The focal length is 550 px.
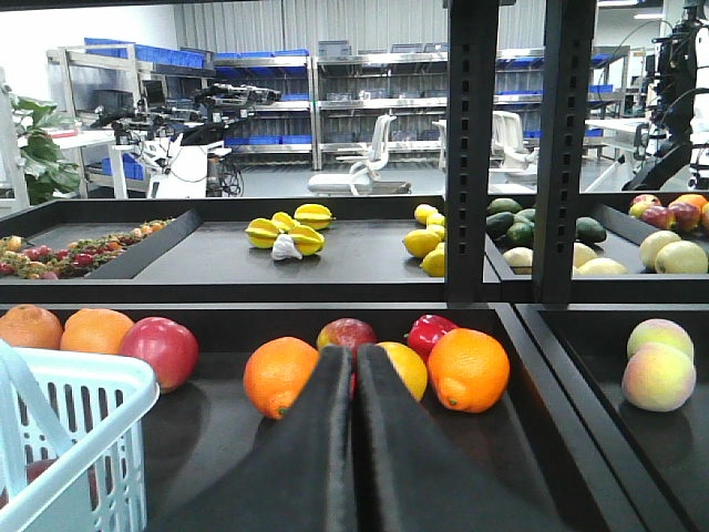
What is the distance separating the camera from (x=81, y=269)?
1166mm

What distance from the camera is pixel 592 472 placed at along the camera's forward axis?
441 millimetres

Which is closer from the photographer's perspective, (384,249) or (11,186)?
(384,249)

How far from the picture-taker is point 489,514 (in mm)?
61

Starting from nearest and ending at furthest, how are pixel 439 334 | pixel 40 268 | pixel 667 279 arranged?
1. pixel 439 334
2. pixel 667 279
3. pixel 40 268

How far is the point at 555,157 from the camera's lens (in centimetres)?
73.3

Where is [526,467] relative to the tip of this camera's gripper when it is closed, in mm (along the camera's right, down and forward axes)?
(168, 188, 424)

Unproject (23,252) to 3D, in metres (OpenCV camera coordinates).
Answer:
(-0.756, 0.013, 1.254)

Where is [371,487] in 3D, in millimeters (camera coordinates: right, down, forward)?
(2, 34, 78)

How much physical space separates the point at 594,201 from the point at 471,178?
891mm

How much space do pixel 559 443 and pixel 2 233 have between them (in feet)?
4.570

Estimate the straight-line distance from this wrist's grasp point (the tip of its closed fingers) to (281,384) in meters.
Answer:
0.497

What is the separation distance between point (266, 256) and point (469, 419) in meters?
0.738

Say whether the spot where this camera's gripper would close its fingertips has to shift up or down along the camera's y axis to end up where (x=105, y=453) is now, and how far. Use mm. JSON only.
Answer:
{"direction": "down", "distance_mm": 110}

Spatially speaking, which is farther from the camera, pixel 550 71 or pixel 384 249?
pixel 384 249

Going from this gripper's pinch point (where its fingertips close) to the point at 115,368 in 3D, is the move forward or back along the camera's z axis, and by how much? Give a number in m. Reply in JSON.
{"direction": "forward", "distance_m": 0.329}

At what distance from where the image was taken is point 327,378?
3.90 inches

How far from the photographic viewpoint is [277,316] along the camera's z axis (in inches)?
30.93

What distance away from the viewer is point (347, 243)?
4.393 feet

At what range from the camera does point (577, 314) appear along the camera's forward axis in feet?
2.476

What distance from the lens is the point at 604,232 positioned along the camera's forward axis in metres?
1.278

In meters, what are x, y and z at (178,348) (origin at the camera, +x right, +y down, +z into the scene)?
(-0.218, 0.126, 0.675)

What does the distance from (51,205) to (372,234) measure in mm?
918

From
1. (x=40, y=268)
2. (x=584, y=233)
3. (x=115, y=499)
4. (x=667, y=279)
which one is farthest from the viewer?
(x=584, y=233)

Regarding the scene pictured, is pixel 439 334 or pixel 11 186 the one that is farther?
pixel 11 186

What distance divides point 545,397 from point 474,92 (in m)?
0.391

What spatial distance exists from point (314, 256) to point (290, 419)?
3.820ft
